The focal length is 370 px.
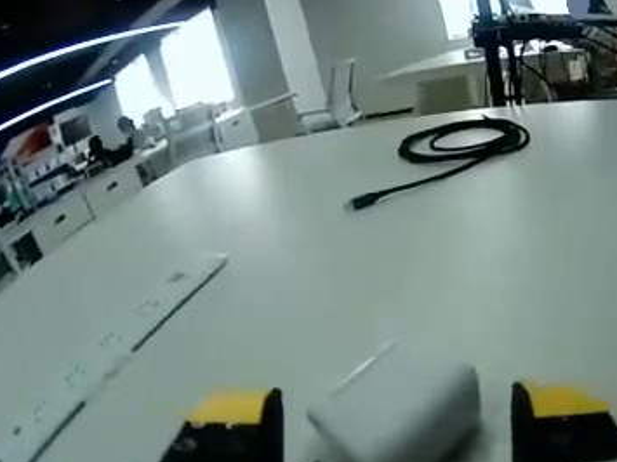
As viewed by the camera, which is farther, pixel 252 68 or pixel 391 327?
pixel 252 68

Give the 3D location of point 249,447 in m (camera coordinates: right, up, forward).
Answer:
(-0.017, -0.053, 0.080)

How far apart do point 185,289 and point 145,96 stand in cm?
667.6

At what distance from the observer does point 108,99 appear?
611.3 cm

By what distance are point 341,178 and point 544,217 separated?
0.247 meters

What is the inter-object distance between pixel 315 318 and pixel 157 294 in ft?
0.555

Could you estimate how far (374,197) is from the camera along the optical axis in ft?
1.056

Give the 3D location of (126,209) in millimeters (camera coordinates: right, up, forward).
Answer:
(-399, 43, 724)

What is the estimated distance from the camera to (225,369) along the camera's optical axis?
0.631 ft

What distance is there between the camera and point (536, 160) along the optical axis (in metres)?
0.297

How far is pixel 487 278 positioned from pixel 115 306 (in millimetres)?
314

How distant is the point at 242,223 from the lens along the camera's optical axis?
1.286 ft

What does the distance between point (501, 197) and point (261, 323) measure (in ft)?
0.659

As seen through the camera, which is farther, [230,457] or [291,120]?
[291,120]

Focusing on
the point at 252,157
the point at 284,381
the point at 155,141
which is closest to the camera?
the point at 284,381

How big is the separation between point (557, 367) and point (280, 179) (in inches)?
16.75

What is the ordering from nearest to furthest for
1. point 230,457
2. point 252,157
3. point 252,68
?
point 230,457
point 252,157
point 252,68

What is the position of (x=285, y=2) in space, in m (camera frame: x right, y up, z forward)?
(-0.405, 2.707, 3.807)

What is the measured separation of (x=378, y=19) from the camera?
13.421ft

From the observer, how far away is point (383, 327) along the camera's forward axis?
0.181 m

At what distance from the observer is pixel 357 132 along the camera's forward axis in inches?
24.56

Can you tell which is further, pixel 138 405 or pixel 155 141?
pixel 155 141

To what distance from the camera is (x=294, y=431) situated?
0.141 meters
